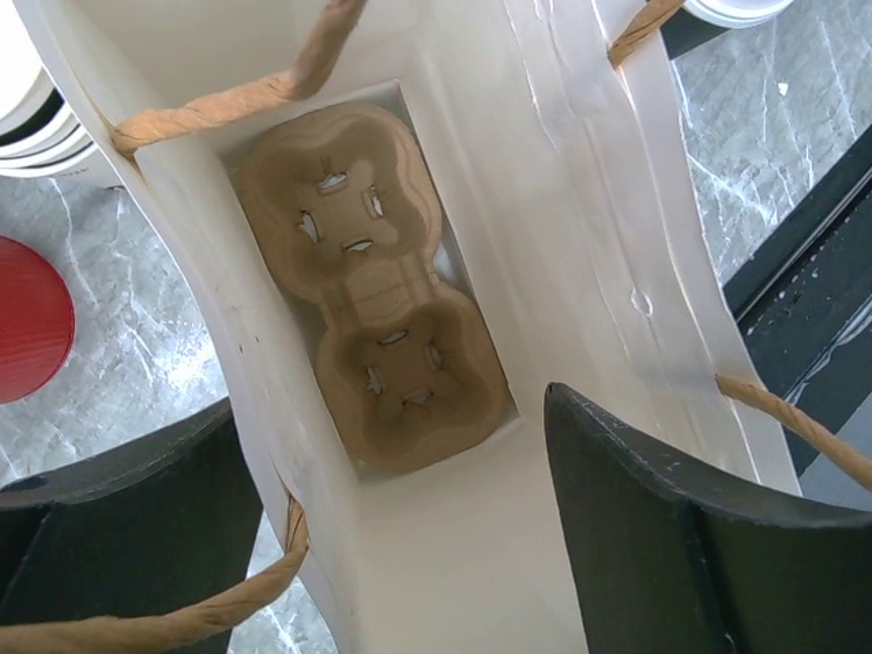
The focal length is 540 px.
The red cup is positioned to the gripper's left.
For the fingertips to be even with the red cup, the arm must advance 108 mm.
